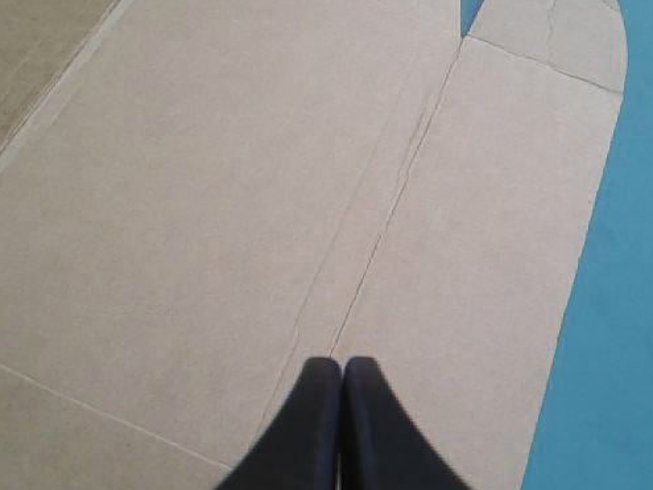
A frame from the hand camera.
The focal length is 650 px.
(1) Quick check: how far is the rounded end strip @ x=507, y=210 from the spot at pixel x=52, y=49? Measure in inches. Digits only.
Solution: 10.1
(2) What depth would a depth sensor at the camera report for the rounded end strip @ x=507, y=210? Measure in inches. Digits only.
Solution: 13.5
(3) how far away is the spot at pixel x=185, y=395 from the camera in this shot
Measure in inches. Digits only.
Solution: 11.4
(4) At what distance from the camera does the spot at pixel x=476, y=141 appear? Measure in inches. Digits only.
Solution: 14.1
(5) Range to the spot at pixel x=52, y=49? Measure in inches. Digits only.
Solution: 13.8
(6) How far off is the spot at pixel x=82, y=127 from the spot at pixel x=466, y=218? Measure in inches. Digits only.
Solution: 8.0
(7) Using depth, how far is the spot at pixel x=96, y=94 from the spot at pixel x=98, y=226? Measure in inches. Digits only.
Solution: 3.0
(8) the depth at the spot at pixel x=82, y=127? Measure in inches. Digits only.
Solution: 13.1
